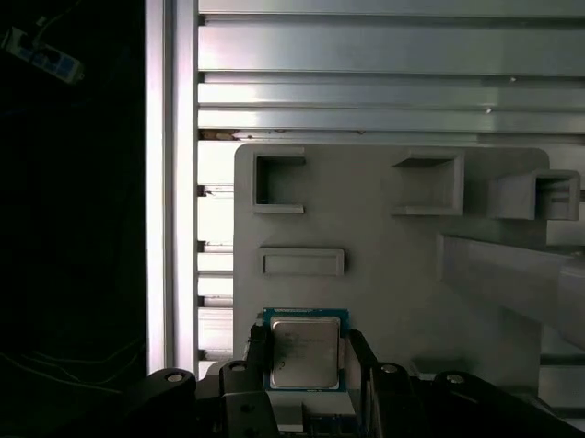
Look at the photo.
nearer to lens (the grey fixture plate near 384,276 / the cpu near 306,356):
cpu
the point at 462,260 z-depth (centimeters):
22.0
distance camera to the point at 242,118 (centimeters):
25.8
farther from camera (the point at 442,124 vs the point at 122,223):
point at 122,223
distance from camera to the point at 541,220 (centimeters):
23.6
sensor-to-point at 275,158 distance (centimeters):
22.6
the point at 318,125 distance from viewpoint (centimeters):
25.8
